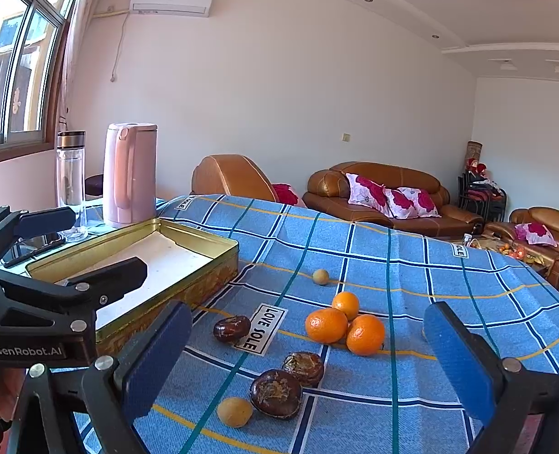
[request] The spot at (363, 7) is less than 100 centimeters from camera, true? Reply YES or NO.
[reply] NO
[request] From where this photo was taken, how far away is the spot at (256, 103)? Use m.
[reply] The camera is 2.555 meters from the spot at (256, 103).
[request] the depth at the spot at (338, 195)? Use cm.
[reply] About 267.4 centimeters from the camera.
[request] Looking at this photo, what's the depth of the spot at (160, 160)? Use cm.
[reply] The spot at (160, 160) sits about 242.3 centimeters away.
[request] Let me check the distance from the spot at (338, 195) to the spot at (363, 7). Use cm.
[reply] approx 236.9 centimeters
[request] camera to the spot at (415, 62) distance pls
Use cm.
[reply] It's about 295.5 centimeters away.
